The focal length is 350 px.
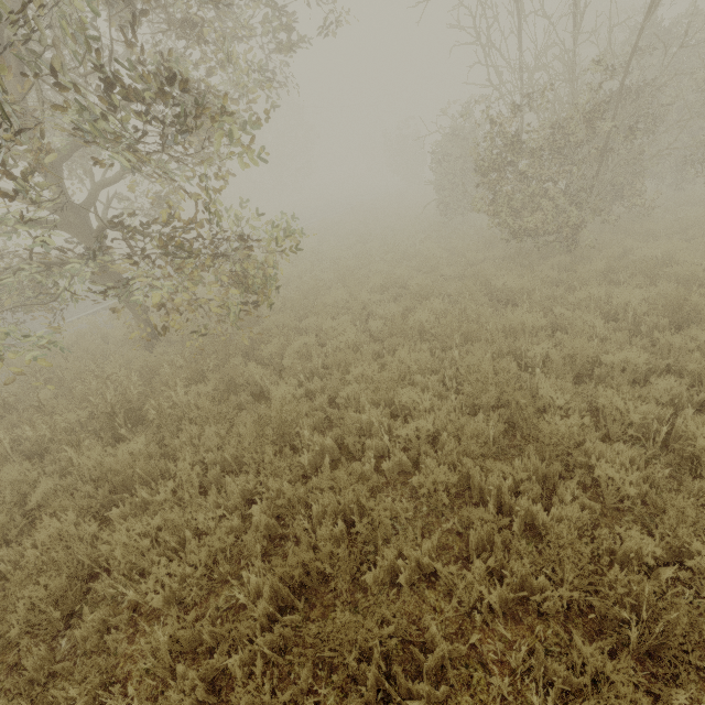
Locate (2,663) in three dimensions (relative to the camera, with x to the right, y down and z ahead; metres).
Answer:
(-3.18, 2.83, 3.20)

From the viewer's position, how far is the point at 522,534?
3.42m

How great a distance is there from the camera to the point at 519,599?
294 centimetres

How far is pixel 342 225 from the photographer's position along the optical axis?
20469mm

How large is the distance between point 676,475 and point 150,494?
599 cm

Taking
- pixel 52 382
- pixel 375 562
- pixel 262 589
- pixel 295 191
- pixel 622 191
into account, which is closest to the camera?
pixel 262 589

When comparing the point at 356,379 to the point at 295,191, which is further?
the point at 295,191

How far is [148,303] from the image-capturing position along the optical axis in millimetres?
11633

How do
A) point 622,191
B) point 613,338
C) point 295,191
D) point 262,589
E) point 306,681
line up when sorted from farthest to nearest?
point 295,191 → point 622,191 → point 613,338 → point 262,589 → point 306,681

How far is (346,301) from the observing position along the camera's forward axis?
962cm

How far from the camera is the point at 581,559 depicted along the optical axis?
9.43 ft

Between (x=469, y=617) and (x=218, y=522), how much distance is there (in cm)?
284

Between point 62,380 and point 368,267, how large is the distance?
8.76 meters

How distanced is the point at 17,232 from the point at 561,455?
6821 millimetres

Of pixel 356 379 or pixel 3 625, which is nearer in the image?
pixel 3 625

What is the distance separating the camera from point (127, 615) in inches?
133

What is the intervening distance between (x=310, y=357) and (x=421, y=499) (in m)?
4.18

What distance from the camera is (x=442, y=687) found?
2.32 m

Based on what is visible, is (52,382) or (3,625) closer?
(3,625)

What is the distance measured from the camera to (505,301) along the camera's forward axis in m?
8.28

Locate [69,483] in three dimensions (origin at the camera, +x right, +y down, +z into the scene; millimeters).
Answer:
(-3945, 1823, 4922)
